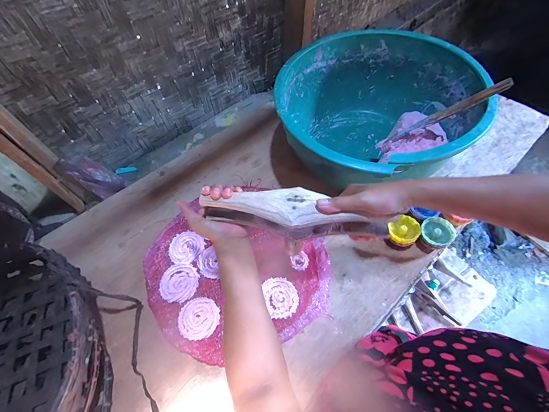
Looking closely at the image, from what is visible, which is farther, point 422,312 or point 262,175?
point 422,312

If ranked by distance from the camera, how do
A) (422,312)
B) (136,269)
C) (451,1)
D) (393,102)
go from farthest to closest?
(451,1), (422,312), (393,102), (136,269)

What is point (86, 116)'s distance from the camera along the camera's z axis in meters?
0.683

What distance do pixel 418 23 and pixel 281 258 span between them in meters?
1.343

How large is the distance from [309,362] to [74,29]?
81.9 centimetres

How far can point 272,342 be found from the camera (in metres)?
0.377

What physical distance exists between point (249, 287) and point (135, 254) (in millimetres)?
335

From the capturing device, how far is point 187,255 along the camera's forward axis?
0.570 meters

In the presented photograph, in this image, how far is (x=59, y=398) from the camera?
1.156 feet

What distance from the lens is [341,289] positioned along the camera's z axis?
53.3 cm

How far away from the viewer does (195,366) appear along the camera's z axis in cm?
47.5

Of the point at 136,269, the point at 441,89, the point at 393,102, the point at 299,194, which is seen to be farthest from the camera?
the point at 393,102

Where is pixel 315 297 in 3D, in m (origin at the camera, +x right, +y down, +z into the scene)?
(0.080, 0.180, 0.520)

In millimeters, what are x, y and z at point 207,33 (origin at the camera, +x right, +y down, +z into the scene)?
(-192, -494, 760)

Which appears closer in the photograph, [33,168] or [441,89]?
[33,168]

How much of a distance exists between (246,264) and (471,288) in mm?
1060

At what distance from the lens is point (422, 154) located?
18.14 inches

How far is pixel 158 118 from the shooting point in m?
0.818

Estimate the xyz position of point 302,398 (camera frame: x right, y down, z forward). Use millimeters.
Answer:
(47, 318, 438)

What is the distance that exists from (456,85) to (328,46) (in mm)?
317

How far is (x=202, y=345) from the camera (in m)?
0.481

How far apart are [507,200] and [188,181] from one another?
0.643m
